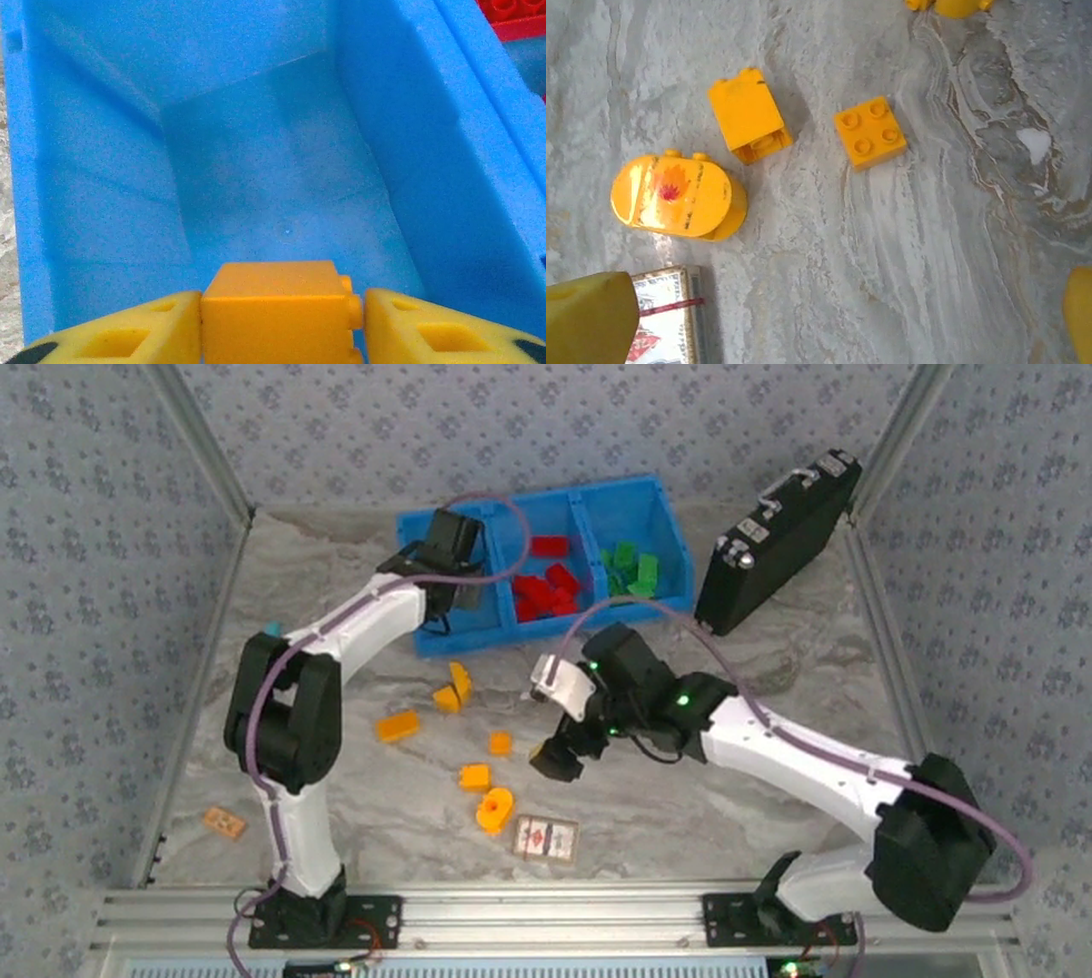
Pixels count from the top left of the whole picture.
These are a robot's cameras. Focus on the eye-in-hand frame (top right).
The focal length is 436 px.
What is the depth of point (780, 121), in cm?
22.9
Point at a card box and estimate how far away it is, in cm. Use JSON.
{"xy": [662, 337], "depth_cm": 21.0}
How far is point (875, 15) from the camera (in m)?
0.283
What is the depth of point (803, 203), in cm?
24.6
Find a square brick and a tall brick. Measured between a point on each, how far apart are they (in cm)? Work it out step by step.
Square brick: at (869, 131), depth ≈ 23.8 cm
Tall brick: at (747, 115), depth ≈ 23.1 cm
Difference across the image ≈ 6.6 cm
Depth difference = 23.8 - 23.1 = 0.7 cm
Straight-line distance = √(difference across the image² + depth difference²) = √(6.6² + 0.7²) = 6.6 cm
